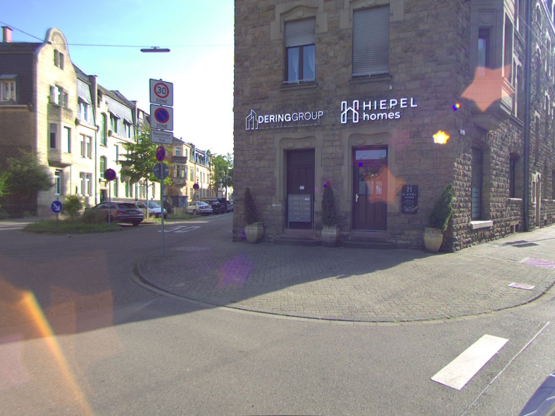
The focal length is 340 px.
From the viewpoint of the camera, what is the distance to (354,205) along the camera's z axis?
36.6ft

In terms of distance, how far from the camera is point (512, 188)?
16.2 m

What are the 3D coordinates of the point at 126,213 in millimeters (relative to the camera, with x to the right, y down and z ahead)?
(-8636, 306, 19823)

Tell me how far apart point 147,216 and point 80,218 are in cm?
592

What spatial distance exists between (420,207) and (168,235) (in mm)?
10778

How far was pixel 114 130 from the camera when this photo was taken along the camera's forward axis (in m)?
40.4

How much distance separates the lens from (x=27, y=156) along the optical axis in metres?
26.7

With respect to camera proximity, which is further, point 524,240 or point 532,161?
point 532,161

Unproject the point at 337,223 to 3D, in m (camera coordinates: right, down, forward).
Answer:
(1.83, 0.45, 10.40)

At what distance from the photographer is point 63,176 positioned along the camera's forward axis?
102 feet

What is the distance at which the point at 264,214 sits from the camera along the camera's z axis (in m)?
11.6

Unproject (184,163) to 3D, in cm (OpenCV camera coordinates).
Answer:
(-1687, -778, 6286)

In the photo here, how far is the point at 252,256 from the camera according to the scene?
8846 millimetres

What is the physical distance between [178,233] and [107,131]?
27.4 m

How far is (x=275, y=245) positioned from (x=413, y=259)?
402 cm

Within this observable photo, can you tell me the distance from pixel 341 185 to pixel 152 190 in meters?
45.7

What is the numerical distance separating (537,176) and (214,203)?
29.1 m

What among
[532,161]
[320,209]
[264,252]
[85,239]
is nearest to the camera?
[264,252]

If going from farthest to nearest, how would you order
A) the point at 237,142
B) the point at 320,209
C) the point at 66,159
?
the point at 66,159, the point at 237,142, the point at 320,209

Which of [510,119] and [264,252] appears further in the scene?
[510,119]

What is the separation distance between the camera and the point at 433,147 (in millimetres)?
9797

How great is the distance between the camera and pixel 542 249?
1058 centimetres

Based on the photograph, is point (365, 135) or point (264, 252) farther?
point (365, 135)
